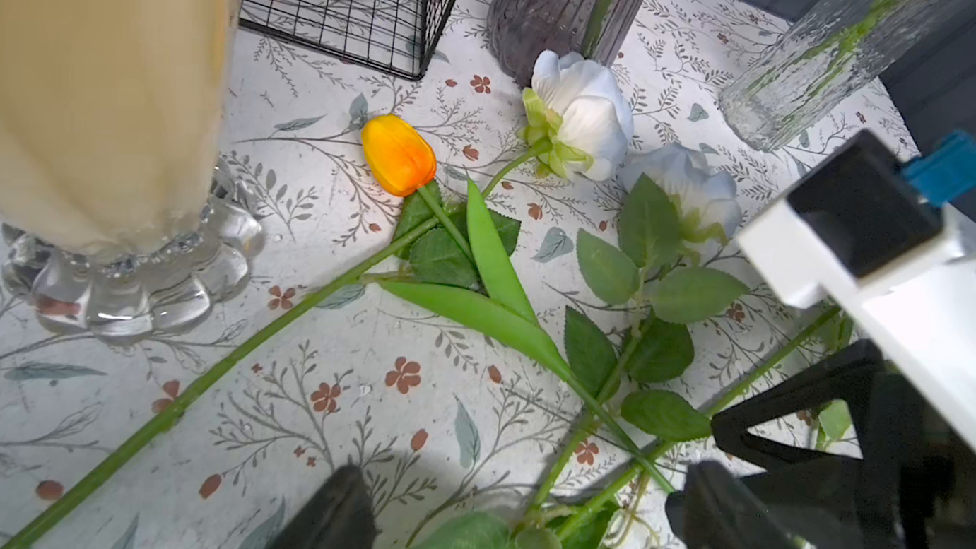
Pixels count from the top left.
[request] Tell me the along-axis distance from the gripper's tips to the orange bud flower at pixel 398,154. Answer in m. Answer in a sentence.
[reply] The orange bud flower at pixel 398,154 lies ahead of the gripper tips, along the gripper axis, by 0.179 m.
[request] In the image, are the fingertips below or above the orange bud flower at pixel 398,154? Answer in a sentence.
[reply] In the image, the fingertips are below the orange bud flower at pixel 398,154.
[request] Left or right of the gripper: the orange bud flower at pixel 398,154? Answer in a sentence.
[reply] Relative to the end effector, the orange bud flower at pixel 398,154 falls on the left.
